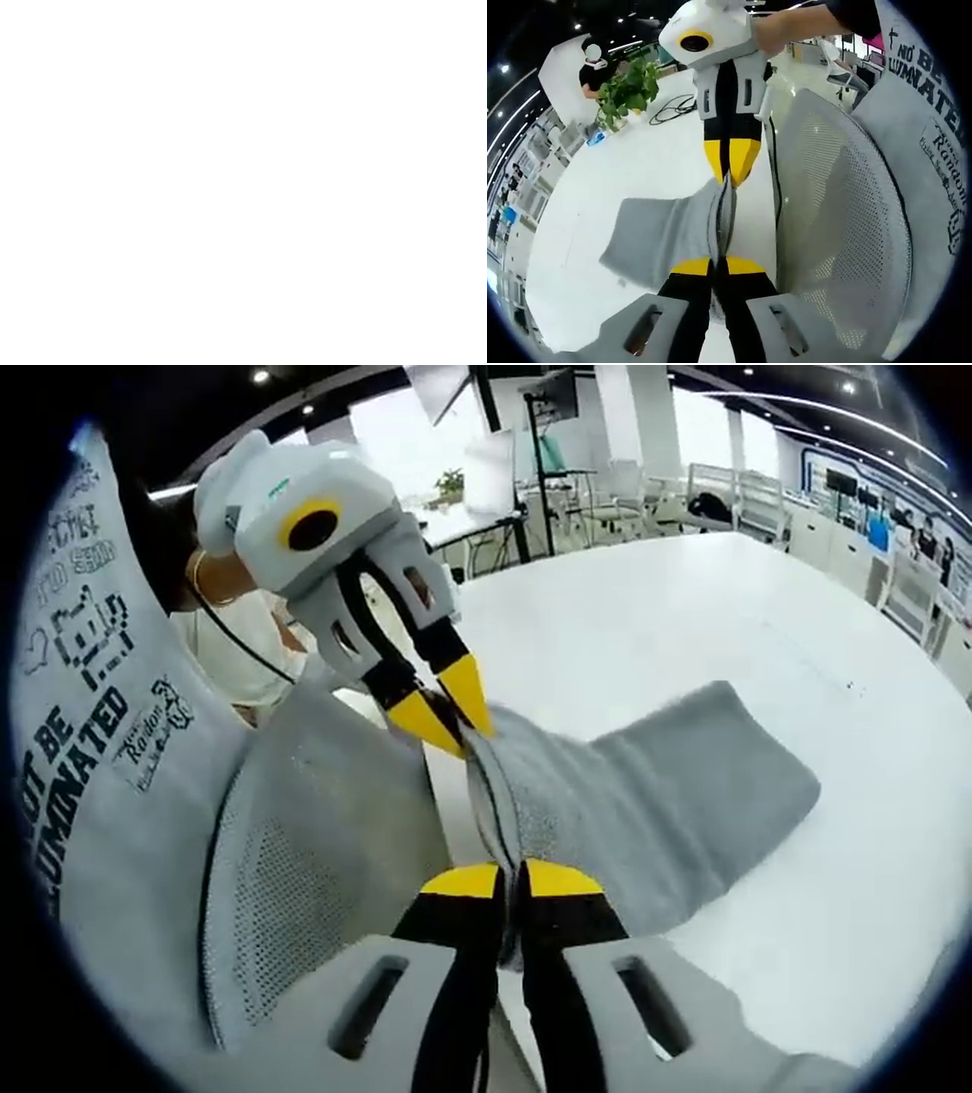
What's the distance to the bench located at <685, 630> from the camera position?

424 millimetres.

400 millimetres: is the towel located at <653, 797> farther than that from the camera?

No.

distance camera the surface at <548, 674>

411 millimetres.

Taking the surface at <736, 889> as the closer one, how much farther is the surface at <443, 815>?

116 millimetres.

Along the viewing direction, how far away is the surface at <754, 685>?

320 millimetres.

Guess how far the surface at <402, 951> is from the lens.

54 millimetres.

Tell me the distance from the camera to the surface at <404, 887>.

235 millimetres.

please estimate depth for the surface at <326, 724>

263 millimetres.

